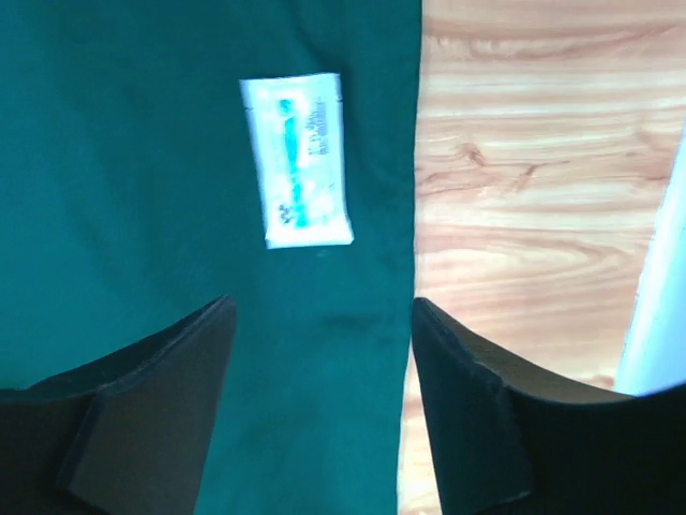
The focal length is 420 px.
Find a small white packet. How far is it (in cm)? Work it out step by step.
Position in the image: (294, 113)
Edge pixels: (289, 77), (304, 246)
Size in pixels = √((304 - 289)² + (246 - 77)²) = 170 px
Actual size ≈ 9.5 cm
Depth = focal length × actual size / size in pixels = 420 × 9.5 / 170 = 23.5 cm
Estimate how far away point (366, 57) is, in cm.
22.0
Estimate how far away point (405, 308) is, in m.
0.279
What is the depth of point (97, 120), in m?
0.216
